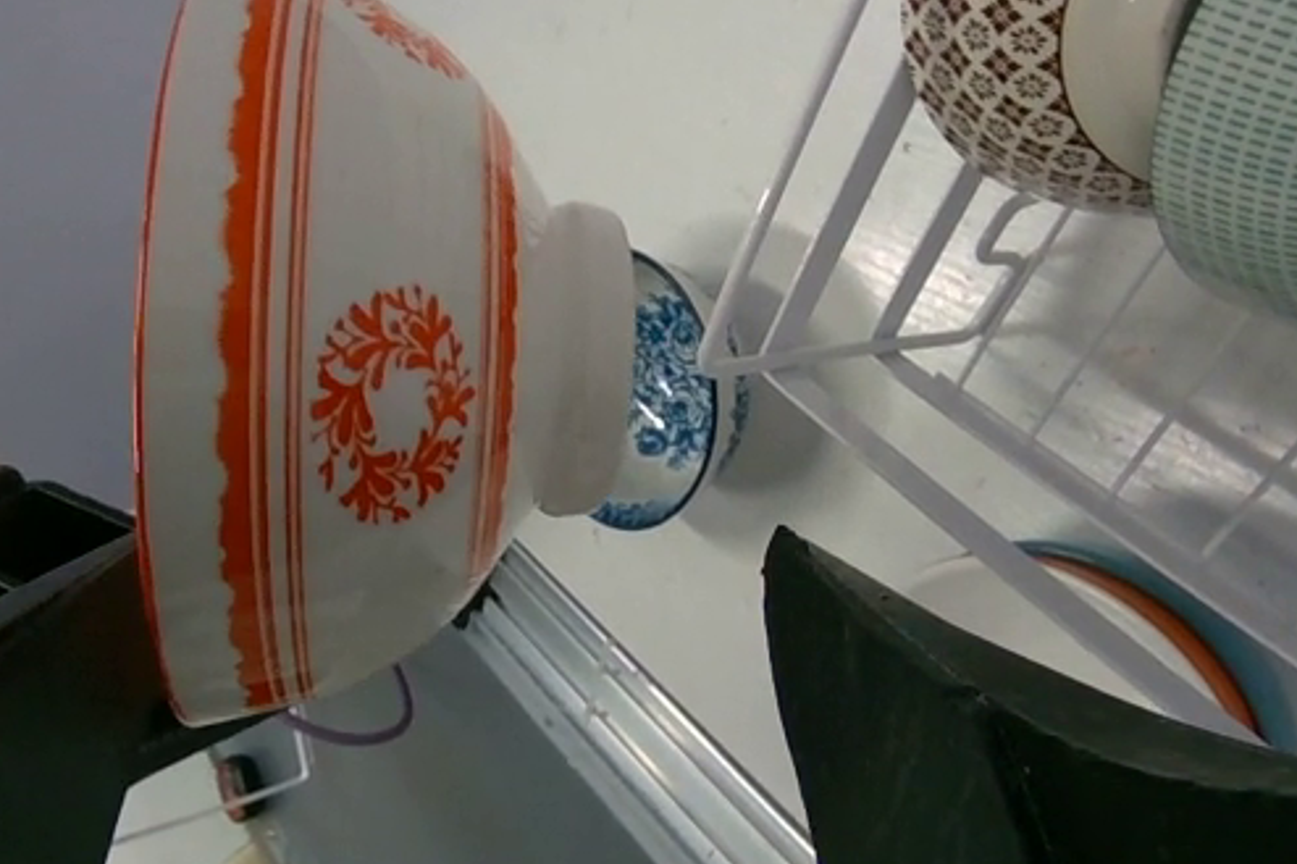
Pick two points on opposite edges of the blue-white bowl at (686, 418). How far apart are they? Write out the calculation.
Physical span ~ 10.3 cm
Edge pixels: (660, 522), (698, 289)
Span in the image = sqrt((698 - 660)**2 + (522 - 289)**2) = 236 px
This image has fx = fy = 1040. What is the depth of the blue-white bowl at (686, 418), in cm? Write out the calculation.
Depth = focal length * physical span / span in the image = 1040 * 10.3 / 236 = 45.4 cm
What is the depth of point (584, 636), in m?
0.561
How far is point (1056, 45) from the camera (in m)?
0.199
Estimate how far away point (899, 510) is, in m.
0.391
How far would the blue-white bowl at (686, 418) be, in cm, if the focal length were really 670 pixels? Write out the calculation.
Depth = focal length * physical span / span in the image = 670 * 10.3 / 236 = 29.2 cm
